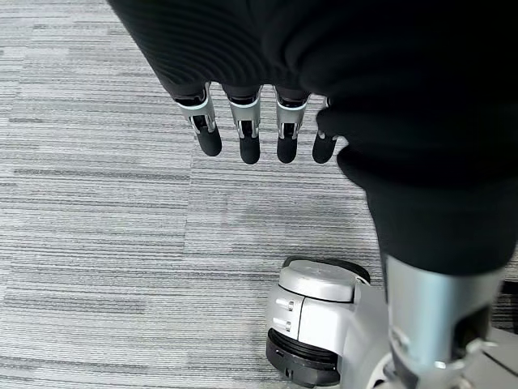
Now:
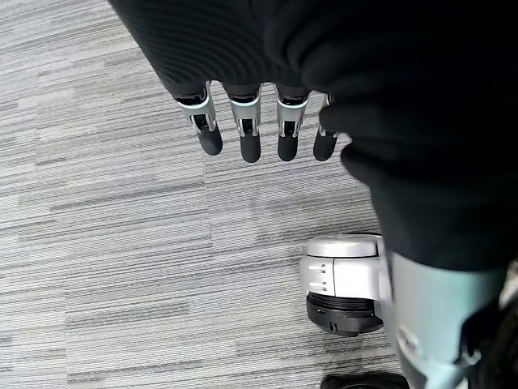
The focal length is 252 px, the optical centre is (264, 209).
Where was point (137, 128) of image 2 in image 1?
[129, 105]
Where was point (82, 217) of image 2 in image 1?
[47, 187]
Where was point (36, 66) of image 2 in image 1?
[33, 16]
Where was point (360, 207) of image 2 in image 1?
[344, 234]
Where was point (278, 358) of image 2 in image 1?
[230, 378]
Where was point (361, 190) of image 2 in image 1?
[348, 217]
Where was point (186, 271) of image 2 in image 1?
[150, 267]
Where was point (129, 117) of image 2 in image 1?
[122, 91]
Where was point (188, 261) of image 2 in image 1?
[155, 257]
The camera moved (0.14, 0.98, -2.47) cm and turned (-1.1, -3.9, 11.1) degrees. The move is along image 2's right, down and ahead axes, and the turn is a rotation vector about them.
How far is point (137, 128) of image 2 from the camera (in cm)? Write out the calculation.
Same point in image 1: (129, 105)
Lens distortion: small
With the camera's turn undone = (129, 105) rotated by (1.1, 3.9, -11.1) degrees = (132, 129)
Parallax in x = 132 - 137 = -5 px, too small to triangulate
Depth ~ 55.5 cm
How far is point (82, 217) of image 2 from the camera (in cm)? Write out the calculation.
Same point in image 1: (47, 187)
Lens distortion: small
With the camera's turn undone = (47, 187) rotated by (1.1, 3.9, -11.1) degrees = (75, 222)
Parallax in x = 75 - 82 = -7 px, too small to triangulate
Depth ~ 54.1 cm
